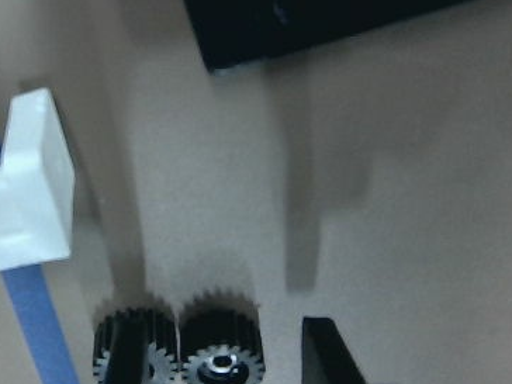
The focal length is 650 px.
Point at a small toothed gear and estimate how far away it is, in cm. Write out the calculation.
Pixel: (224, 367)
Opposite edges: (184, 356), (262, 353)
Apparent size = √((262 - 184)² + (356 - 353)²) = 78 px
True size ≈ 2.0 cm
Depth = focal length × true size / apparent size = 650 × 2.0 / 78 = 16.7 cm
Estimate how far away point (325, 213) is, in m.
0.155
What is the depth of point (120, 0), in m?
0.128
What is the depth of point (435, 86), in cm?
14.0
